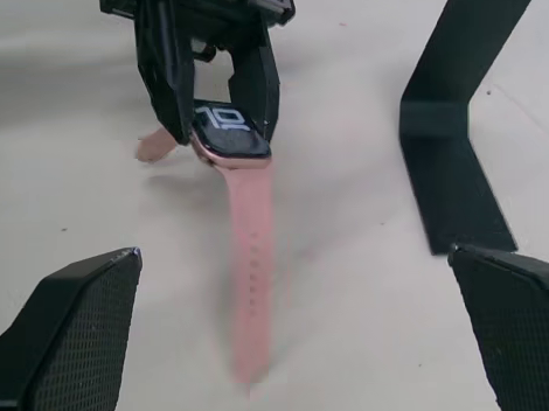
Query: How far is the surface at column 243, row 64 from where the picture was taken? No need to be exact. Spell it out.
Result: Twenty-four centimetres.
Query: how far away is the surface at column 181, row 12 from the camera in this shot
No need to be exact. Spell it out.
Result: Twenty-two centimetres.
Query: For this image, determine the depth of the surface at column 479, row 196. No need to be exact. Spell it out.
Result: Thirty-one centimetres.
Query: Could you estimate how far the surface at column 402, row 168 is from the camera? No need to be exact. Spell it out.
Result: Thirty-two centimetres.
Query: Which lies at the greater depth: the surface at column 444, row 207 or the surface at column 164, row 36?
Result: The surface at column 444, row 207.
